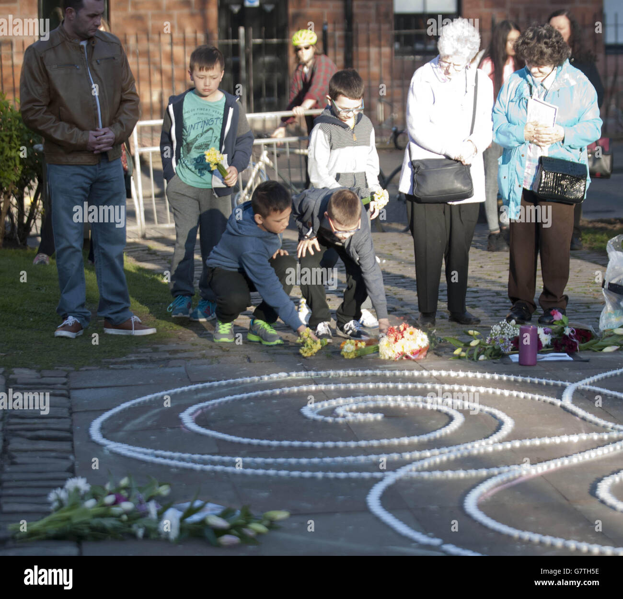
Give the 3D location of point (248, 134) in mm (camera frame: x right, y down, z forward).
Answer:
(-472, -1237, 7168)

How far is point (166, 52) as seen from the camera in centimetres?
1819

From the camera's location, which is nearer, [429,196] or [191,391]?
[191,391]

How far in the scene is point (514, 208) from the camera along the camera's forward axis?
687 cm

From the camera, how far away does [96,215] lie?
656 centimetres

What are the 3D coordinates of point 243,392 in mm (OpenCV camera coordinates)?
(-384, 525, 5414)

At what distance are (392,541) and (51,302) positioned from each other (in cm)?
480

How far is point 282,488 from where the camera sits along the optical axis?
13.2 feet

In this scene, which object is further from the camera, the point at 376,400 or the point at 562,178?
the point at 562,178

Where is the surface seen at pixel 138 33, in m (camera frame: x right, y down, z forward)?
(-3.28, -5.03, 18.09)

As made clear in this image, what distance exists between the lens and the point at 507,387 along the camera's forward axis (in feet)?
18.1

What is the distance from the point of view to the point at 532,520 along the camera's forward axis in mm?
3676

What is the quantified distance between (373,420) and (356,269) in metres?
1.89

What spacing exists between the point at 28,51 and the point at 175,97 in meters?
1.16

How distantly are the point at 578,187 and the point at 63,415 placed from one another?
3.88 meters

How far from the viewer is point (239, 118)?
708 cm

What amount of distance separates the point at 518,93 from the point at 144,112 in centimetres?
1263

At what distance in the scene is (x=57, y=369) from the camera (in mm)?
5855

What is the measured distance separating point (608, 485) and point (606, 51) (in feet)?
57.8

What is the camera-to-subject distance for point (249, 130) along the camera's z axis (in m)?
7.23
